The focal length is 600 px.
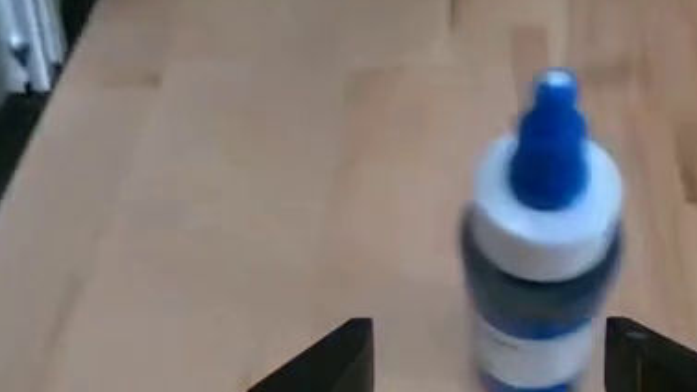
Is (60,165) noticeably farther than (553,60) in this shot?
Yes

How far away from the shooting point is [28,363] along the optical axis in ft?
0.72

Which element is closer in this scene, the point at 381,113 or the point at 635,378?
the point at 635,378

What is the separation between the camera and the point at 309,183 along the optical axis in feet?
0.79

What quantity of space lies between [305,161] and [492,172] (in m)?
0.15

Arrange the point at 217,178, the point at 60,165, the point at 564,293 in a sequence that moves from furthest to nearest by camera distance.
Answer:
the point at 60,165, the point at 217,178, the point at 564,293

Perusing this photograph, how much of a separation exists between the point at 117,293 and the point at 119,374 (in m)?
0.03

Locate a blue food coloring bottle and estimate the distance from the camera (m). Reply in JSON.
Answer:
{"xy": [542, 250], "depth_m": 0.103}

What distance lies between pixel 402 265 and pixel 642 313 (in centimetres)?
8.2

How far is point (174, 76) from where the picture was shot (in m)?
0.29

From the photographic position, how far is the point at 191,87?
287 millimetres

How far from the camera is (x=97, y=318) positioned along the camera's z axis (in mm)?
224

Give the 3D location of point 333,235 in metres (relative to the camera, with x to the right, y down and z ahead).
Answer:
(-0.005, 0.015, 0.224)

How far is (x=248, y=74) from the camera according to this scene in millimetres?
285

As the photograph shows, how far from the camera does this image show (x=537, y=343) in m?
0.13

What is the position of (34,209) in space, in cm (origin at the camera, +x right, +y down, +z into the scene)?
(-12.5, 0.6, 26.3)

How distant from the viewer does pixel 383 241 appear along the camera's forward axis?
21.8cm

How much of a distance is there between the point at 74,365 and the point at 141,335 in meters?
0.02
